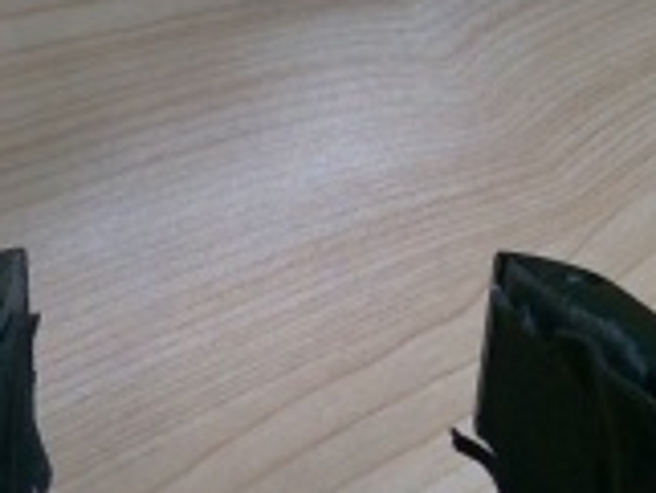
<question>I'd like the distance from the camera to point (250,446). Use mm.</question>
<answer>157mm</answer>
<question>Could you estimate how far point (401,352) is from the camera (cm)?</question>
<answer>17.9cm</answer>
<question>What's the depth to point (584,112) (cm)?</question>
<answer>22.2cm</answer>
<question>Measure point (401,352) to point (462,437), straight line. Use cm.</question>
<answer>2.0cm</answer>
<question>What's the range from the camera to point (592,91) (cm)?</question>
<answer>22.6cm</answer>
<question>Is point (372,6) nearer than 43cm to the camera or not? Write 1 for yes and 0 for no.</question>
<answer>1</answer>
